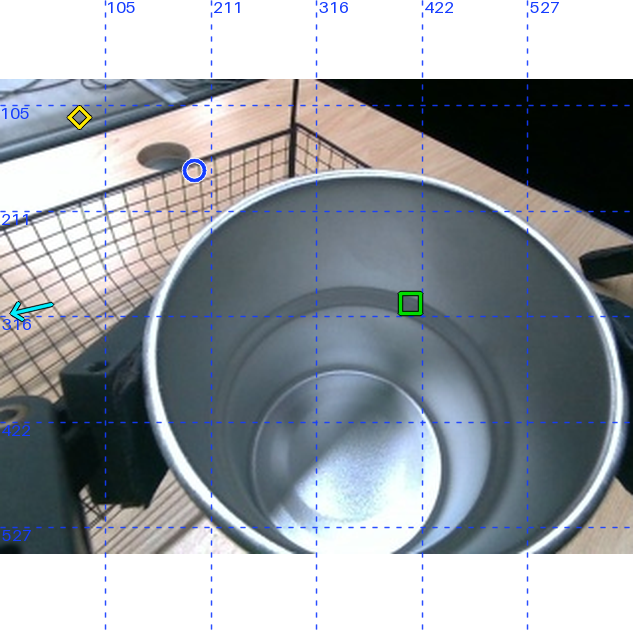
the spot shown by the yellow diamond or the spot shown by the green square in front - The spot shown by the green square.
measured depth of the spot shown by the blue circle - 16.6 inches.
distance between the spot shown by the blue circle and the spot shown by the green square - 14.5 inches.
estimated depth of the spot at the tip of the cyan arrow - 11.8 inches.
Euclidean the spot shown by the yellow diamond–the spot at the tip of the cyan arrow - 66.5 inches.
